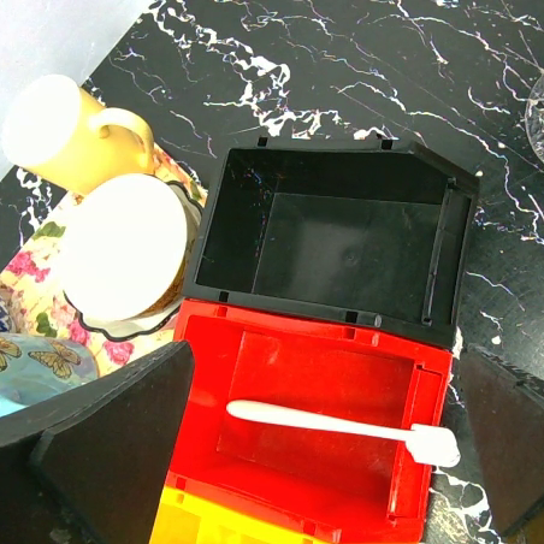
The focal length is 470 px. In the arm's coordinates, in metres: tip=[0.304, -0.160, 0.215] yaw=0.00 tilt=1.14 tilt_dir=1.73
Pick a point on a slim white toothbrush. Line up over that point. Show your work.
Slim white toothbrush: at (340, 426)
Spot straight below the gripper: (407, 384)
Gap right in the image ~ -0.045 m
Gap up in the image ~ -0.027 m
Image right, in the arm's axes = (cos(yaw), sin(yaw)) = (cos(0.00), sin(0.00)) = (1.000, 0.000)
Image up, in the arm's axes = (-sin(yaw), cos(yaw)) = (0.000, 1.000)
Move = gap right * image right + gap up * image up = -0.045 * (1.000, 0.000) + (-0.027) * (0.000, 1.000) = (-0.045, -0.027) m
New position = tip + move = (0.304, -0.160) + (-0.045, -0.027) = (0.259, -0.187) m
Length of the move = sqrt((-0.045)**2 + (-0.027)**2) = 0.052 m
Lined up before the move (within 0.02 m)? 0.052 >= 0.02, so no
